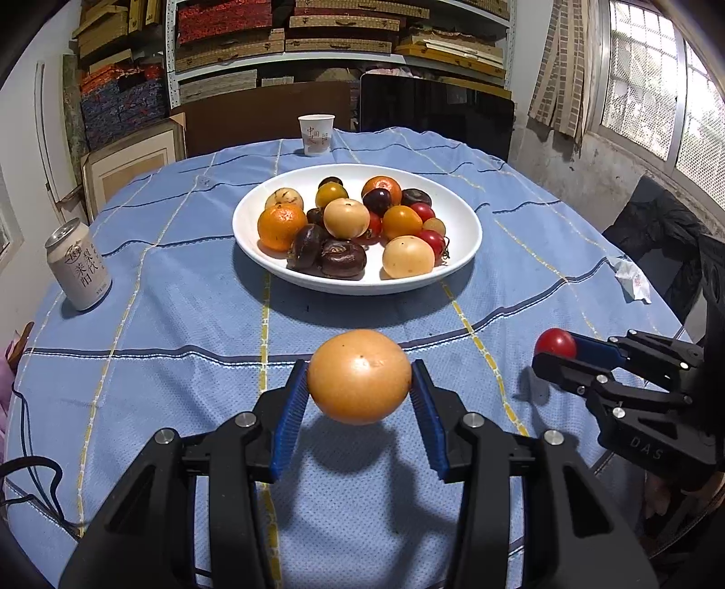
Comparing the paper cup with the large round tan-orange fruit near (358, 373), the longer one in reality is the paper cup.
As the camera sees it, getting the wide white ceramic plate near (464, 232) to the paper cup near (316, 127) takes a move of 8 inches to the left, 10 inches up and 7 inches forward.
Along the camera's depth axis, the large round tan-orange fruit near (358, 373) relative to the paper cup is closer.
Looking at the image, the wide white ceramic plate near (464, 232) is positioned relative to the large round tan-orange fruit near (358, 373) in this vertical direction: up.
